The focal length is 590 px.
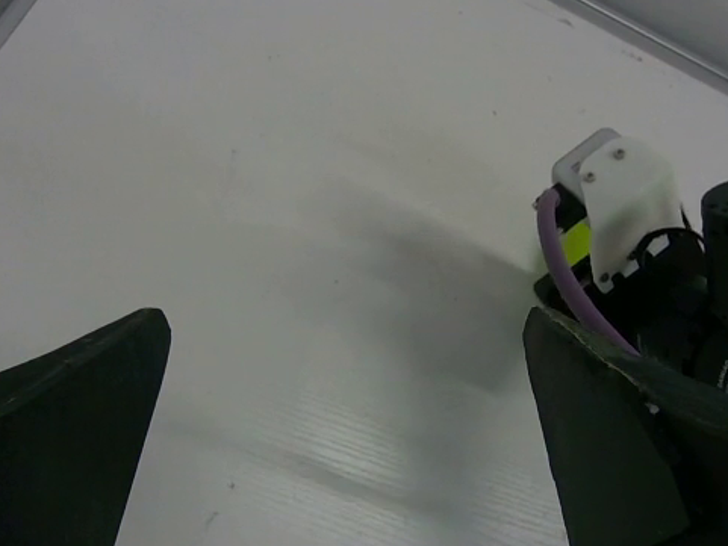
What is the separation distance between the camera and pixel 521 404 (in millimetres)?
436

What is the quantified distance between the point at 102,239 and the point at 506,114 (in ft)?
1.12

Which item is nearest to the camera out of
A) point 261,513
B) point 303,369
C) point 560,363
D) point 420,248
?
point 560,363

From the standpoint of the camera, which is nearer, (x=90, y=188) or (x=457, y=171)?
(x=90, y=188)

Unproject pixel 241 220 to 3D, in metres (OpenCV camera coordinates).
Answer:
(-0.086, -0.037, 0.416)

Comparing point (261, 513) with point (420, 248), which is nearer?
point (261, 513)

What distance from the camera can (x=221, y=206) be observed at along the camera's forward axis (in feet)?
1.36

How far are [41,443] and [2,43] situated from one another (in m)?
0.41

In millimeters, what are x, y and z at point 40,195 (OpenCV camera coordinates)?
(-211, -50, 382)

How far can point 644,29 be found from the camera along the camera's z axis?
1.984 feet

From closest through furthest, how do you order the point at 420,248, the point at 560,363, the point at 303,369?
the point at 560,363 < the point at 303,369 < the point at 420,248

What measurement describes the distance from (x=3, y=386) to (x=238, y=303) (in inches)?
12.01

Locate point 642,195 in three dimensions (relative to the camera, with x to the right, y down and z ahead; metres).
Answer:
(0.135, -0.037, 0.284)

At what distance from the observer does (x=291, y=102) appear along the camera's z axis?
456mm

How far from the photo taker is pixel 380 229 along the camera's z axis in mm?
446

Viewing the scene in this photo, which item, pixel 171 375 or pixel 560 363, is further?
pixel 171 375

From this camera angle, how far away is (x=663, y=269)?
0.31 m

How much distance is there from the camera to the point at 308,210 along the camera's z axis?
433 mm

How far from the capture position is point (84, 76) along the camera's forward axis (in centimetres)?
41.4

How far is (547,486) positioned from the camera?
16.64 inches

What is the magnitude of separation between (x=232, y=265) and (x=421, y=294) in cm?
13.8

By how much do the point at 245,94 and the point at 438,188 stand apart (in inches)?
6.52

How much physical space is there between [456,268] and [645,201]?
183 mm
